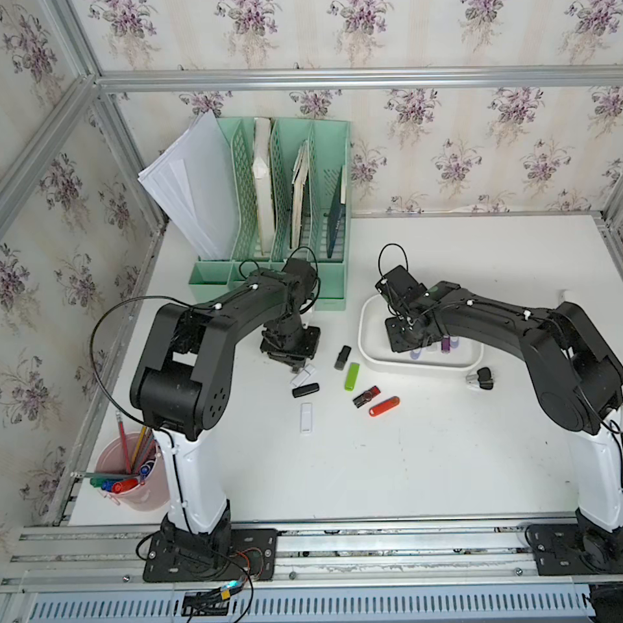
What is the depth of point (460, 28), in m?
0.930
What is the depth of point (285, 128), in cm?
106.2
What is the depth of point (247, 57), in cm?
95.8
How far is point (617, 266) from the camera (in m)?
1.159
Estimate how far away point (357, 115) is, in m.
1.064
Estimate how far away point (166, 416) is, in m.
0.523
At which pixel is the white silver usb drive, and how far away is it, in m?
(278, 400), 0.913 m
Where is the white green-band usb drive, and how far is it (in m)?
(348, 436), 0.871 m
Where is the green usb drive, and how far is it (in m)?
(352, 378), 0.935 m
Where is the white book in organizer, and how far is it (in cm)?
(262, 154), 96.5 cm
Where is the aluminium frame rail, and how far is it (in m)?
(621, 75), 0.966 m
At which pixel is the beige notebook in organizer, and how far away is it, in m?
(301, 170), 1.020 m
